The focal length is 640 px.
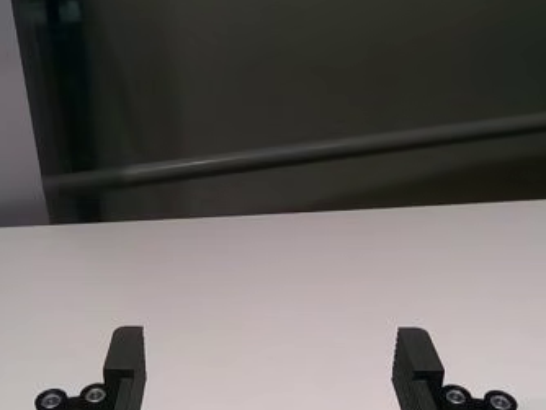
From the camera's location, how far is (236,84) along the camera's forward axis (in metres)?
0.60

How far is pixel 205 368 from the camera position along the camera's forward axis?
0.33 meters

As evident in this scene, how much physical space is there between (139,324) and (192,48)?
0.953 feet

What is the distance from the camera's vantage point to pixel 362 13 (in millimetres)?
607

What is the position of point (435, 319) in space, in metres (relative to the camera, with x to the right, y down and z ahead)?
(0.089, 0.063, 0.362)

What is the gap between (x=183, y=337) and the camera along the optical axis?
0.35 m

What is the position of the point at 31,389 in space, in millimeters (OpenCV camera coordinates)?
(-120, 92, 317)

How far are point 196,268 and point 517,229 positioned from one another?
223mm

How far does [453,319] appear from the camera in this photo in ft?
1.19

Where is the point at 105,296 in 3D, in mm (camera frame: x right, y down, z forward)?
(-103, 56, 391)

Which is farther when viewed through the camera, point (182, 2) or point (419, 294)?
point (182, 2)

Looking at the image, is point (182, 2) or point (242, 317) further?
point (182, 2)

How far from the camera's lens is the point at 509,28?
0.67 m

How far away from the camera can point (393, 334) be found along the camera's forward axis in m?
0.35

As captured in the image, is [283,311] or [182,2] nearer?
[283,311]

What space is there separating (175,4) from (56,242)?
0.758 feet

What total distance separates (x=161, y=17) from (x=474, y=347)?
14.65 inches

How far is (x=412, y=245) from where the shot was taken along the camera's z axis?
43.9 centimetres

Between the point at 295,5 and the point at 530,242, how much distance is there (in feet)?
0.97

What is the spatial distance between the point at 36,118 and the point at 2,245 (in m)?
0.11

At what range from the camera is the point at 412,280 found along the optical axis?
1.313ft
